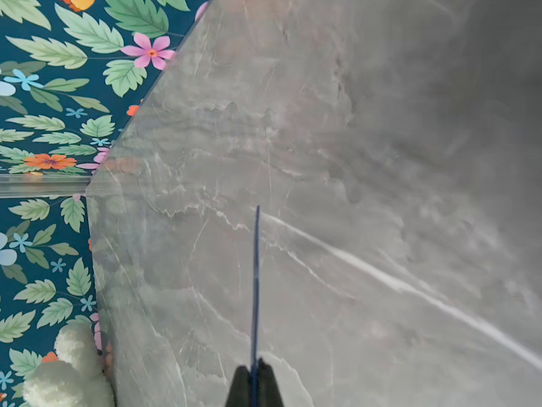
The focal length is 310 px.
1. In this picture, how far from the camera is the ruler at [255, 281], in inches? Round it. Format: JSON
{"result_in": 10}
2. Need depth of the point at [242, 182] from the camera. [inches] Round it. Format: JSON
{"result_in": 10}
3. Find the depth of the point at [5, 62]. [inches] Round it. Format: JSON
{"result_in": 13}
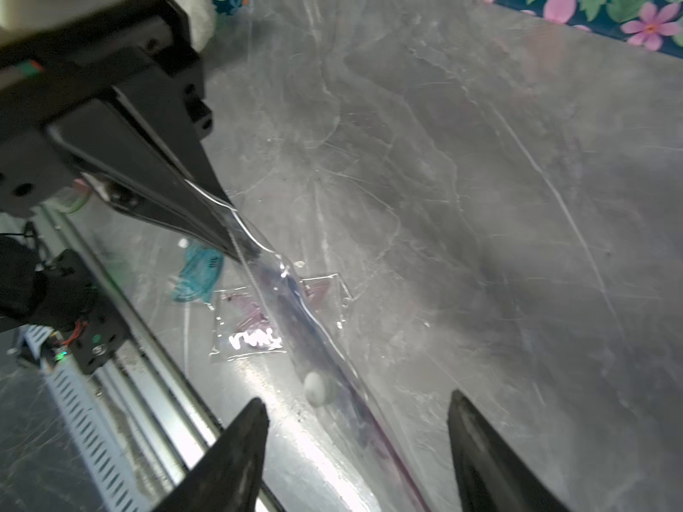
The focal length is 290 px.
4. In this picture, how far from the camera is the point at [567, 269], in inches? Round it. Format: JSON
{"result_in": 12}
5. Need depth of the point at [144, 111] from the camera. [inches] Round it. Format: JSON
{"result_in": 4}
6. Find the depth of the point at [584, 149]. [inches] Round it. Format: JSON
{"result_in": 14}
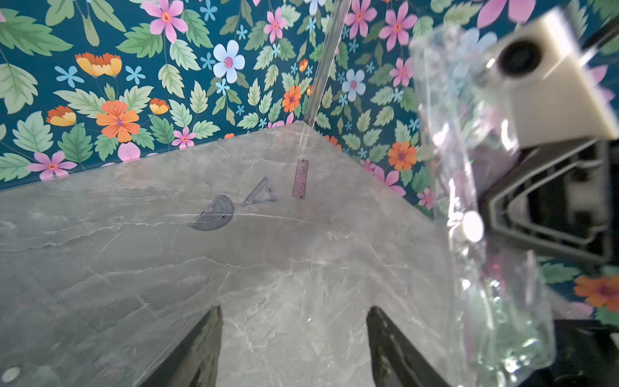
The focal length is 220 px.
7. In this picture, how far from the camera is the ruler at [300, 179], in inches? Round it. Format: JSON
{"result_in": 23}
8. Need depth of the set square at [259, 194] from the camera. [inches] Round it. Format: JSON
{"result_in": 20}
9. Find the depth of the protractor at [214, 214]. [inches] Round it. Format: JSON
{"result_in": 17}
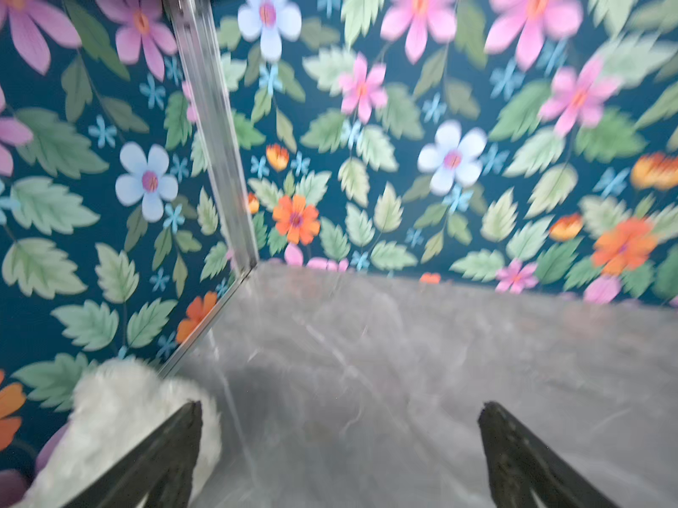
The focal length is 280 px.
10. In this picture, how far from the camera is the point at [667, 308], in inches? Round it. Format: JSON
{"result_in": 16}
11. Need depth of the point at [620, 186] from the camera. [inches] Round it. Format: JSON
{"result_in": 14}
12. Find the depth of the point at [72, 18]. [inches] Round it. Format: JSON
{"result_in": 11}
